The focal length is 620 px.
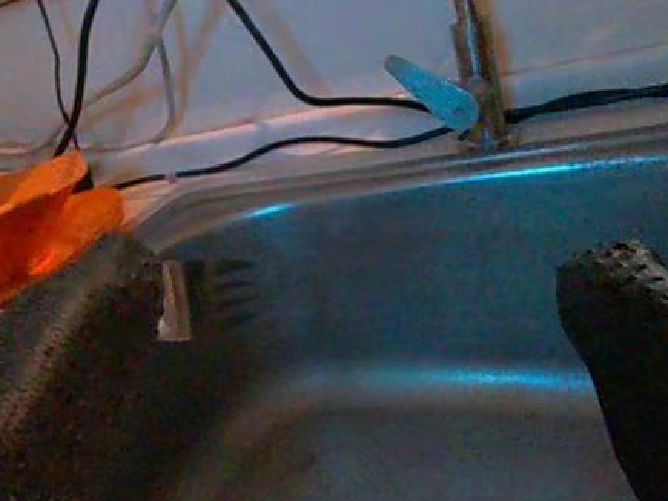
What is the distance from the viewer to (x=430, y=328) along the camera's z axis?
0.458 meters

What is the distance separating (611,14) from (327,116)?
0.222 m

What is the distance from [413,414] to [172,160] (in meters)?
0.313

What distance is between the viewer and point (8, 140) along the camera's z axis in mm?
628

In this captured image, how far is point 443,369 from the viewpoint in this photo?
1.531ft

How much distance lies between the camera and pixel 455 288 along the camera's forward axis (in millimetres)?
438

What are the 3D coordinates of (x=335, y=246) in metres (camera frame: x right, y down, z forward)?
(0.001, -0.003, 0.453)

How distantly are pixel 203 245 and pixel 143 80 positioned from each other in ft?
0.617

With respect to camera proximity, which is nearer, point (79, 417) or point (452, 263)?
point (79, 417)

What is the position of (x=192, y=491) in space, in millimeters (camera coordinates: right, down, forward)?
(-98, 166, 434)

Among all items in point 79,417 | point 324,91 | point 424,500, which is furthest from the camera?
point 324,91

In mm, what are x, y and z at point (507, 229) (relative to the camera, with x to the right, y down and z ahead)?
(114, -14, 408)

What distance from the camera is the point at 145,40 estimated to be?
0.476m

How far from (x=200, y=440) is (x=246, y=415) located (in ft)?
0.140

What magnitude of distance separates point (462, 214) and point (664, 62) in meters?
0.173

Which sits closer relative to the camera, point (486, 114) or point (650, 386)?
point (650, 386)

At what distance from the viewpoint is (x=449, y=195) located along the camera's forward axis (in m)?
0.414

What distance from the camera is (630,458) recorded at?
8.6 centimetres

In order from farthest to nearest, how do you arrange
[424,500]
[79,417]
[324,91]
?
[324,91] → [424,500] → [79,417]

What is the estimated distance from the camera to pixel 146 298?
91 mm

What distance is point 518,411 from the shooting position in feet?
1.442

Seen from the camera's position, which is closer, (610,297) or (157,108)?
(610,297)

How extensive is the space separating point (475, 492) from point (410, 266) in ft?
0.499
